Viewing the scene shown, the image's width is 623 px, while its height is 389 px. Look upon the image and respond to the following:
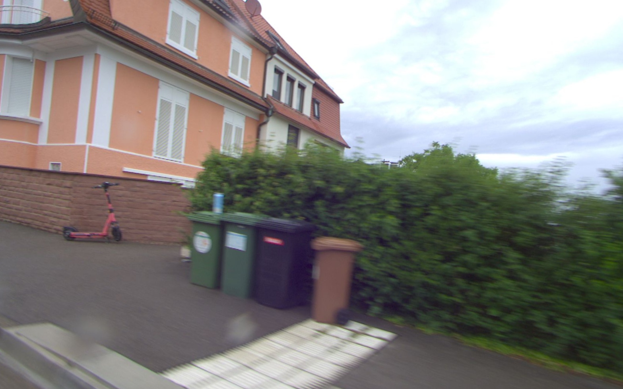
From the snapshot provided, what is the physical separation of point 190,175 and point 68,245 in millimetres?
8003

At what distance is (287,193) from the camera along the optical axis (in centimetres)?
549

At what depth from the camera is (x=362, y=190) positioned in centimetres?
499

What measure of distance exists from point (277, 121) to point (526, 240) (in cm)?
1641

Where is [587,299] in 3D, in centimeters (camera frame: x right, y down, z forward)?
(291, 106, 405)

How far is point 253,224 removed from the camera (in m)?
4.93

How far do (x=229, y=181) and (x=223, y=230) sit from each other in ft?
3.98

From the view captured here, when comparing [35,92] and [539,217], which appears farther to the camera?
[35,92]

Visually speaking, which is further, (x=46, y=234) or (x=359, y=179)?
(x=46, y=234)

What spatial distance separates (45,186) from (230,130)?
891 centimetres

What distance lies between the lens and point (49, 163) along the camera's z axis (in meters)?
12.9

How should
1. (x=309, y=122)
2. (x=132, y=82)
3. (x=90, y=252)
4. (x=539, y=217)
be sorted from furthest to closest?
1. (x=309, y=122)
2. (x=132, y=82)
3. (x=90, y=252)
4. (x=539, y=217)

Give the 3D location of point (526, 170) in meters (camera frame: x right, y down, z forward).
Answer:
(2.48, -0.27, 4.48)

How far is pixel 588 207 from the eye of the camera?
429 cm

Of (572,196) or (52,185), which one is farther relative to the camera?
(52,185)

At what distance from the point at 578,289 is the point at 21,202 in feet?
37.7

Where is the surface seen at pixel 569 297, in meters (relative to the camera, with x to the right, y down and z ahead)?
(2.85, 1.09, 4.24)

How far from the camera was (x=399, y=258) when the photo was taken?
485 cm

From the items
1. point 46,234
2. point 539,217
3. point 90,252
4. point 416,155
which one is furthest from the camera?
point 416,155

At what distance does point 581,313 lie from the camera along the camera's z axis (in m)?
4.05

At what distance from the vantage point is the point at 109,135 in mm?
12577

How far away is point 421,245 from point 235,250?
2.37 metres

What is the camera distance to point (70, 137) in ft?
40.8
